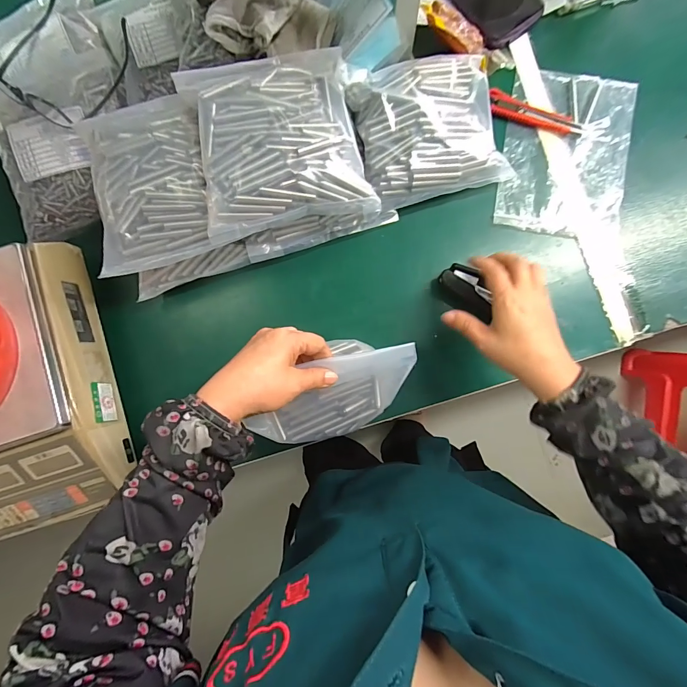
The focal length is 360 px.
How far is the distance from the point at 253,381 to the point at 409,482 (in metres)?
0.166

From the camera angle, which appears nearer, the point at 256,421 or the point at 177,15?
the point at 256,421

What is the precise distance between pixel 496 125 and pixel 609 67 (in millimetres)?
170

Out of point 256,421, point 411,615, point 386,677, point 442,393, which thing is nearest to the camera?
point 386,677

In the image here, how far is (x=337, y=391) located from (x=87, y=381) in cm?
29.4

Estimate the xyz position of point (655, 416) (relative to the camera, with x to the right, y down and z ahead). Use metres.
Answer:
(0.902, 0.209, 1.025)

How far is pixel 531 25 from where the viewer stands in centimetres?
44.9

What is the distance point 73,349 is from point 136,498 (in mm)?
264

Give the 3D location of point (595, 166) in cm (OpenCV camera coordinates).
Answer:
(31.2, -21.9, 44.0)

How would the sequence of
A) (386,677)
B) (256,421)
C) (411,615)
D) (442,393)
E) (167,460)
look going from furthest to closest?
(442,393), (256,421), (167,460), (411,615), (386,677)

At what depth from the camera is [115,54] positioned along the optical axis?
489mm

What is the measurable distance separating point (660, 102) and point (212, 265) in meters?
0.594

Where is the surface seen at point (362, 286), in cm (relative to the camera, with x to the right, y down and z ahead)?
(2.5, -7.4, 46.8)

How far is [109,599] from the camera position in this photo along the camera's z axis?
0.213 m

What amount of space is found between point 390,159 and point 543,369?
0.921 feet

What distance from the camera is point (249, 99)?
1.244 ft

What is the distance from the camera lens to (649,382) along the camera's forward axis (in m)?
1.044

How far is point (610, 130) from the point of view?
1.447ft

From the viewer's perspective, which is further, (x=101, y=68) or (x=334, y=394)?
(x=101, y=68)

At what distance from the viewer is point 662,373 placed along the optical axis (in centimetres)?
100.2

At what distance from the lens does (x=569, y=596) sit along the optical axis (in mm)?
170

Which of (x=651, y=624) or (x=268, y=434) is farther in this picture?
(x=268, y=434)

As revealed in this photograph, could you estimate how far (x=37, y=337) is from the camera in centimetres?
38.4
